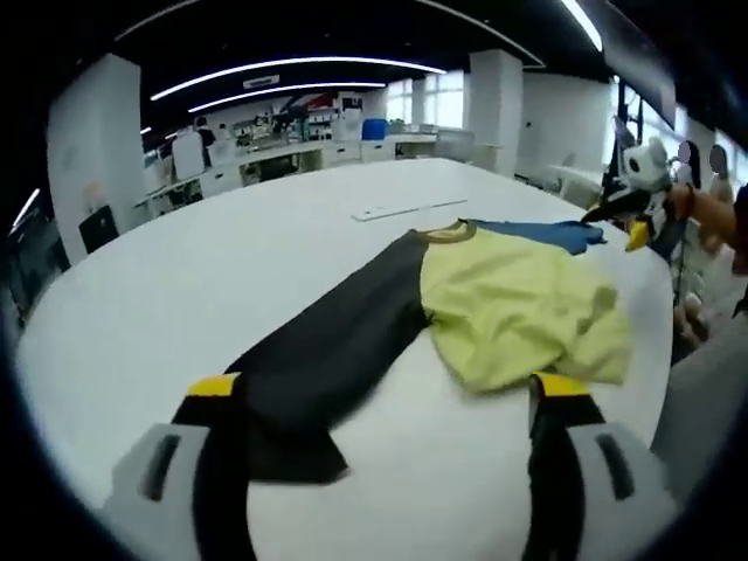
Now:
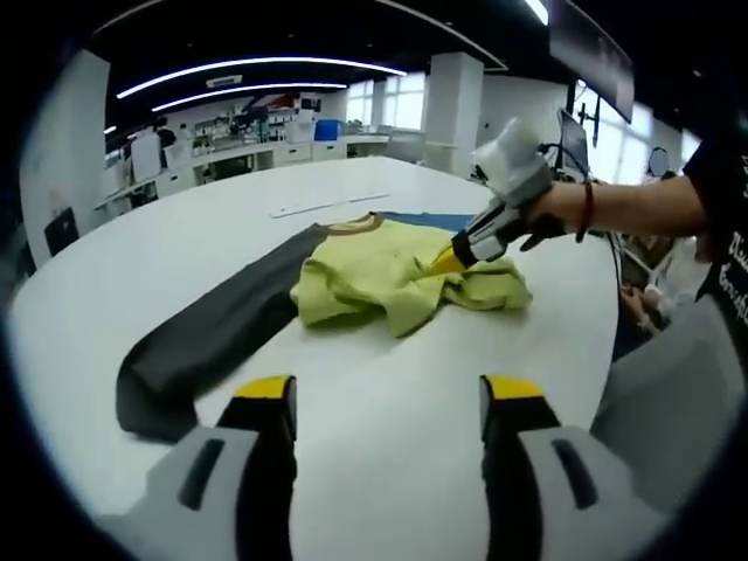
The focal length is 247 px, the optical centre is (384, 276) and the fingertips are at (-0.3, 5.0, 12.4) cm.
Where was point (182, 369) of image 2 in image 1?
[313, 399]
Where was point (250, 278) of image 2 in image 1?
[363, 288]
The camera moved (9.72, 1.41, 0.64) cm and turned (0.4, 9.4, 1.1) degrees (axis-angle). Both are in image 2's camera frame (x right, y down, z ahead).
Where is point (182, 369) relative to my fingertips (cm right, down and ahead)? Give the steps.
In image 1: (313, 399)
Lens distortion: too large to triangulate
Estimated depth ≈ 14.9 cm
Right of the camera ≈ -17.6 cm
Down from the camera ≈ 8.1 cm
Offset = (right, down, depth) - fingertips = (-17.6, 8.1, 14.9) - (-0.3, 5.0, 12.4) = (-17.3, 3.1, 2.5) cm
Would the fingertips close on that exact spot? no
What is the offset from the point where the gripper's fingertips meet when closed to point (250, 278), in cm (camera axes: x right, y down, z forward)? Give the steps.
In image 1: (363, 288)
Lens distortion: too large to triangulate
Estimated depth ≈ 27.8 cm
Right of the camera ≈ -16.8 cm
Down from the camera ≈ 0.3 cm
Offset = (right, down, depth) - fingertips = (-16.8, 0.3, 27.8) - (-0.3, 5.0, 12.4) = (-16.5, -4.7, 15.4) cm
Would the fingertips close on that exact spot? no
